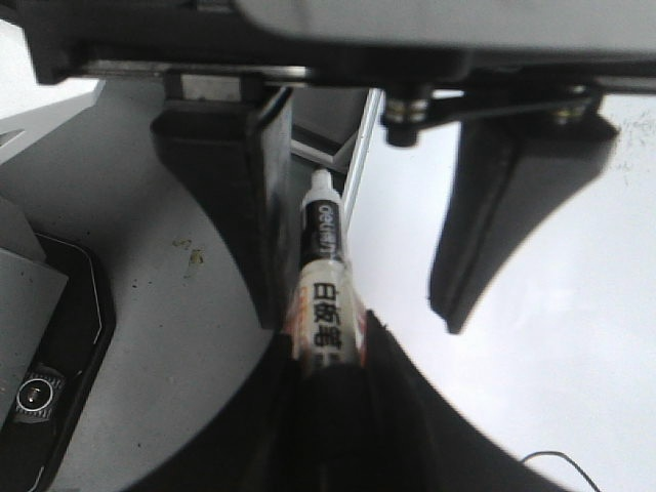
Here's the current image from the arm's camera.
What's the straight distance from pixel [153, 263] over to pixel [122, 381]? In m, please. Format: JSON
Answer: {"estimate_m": 0.258}
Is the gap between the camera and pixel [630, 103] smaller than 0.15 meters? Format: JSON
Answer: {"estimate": false}
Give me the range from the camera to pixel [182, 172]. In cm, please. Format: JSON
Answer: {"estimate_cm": 12.2}
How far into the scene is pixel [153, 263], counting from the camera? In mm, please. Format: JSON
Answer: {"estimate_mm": 1147}
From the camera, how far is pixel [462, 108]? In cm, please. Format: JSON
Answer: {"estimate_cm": 10.7}
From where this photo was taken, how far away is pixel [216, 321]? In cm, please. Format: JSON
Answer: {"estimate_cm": 116.4}
